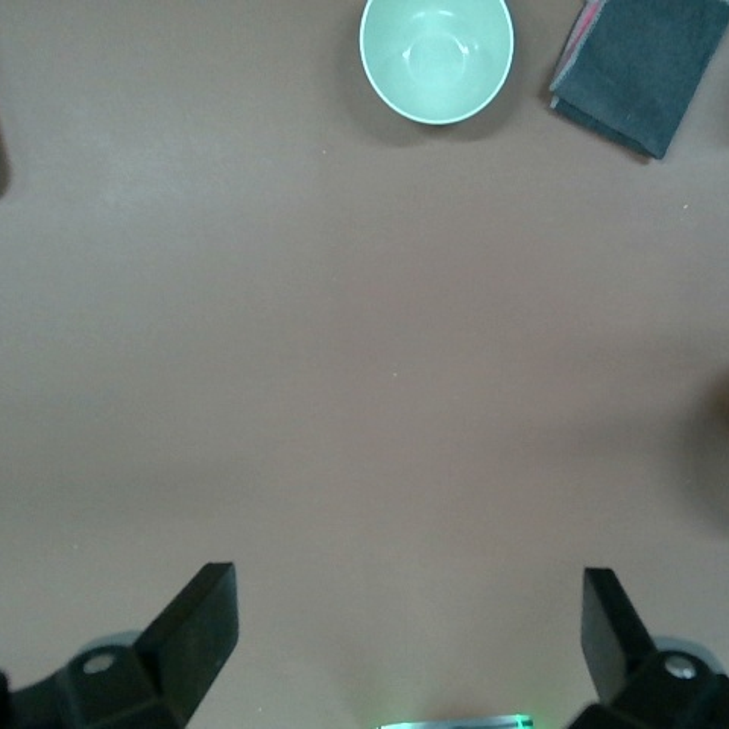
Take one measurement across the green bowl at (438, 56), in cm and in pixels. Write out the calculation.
Actual size ≈ 12.1 cm
Edges: (362, 62), (511, 62)
Apparent size = 511 - 362 = 149 px
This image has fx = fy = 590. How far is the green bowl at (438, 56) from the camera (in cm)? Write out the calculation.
Depth = focal length × actual size / apparent size = 590 × 12.1 / 149 = 47.9 cm
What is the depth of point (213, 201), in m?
0.53
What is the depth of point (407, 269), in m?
0.55
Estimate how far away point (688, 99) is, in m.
0.51
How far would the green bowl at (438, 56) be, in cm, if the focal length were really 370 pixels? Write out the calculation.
Depth = focal length × actual size / apparent size = 370 × 12.1 / 149 = 30.0 cm
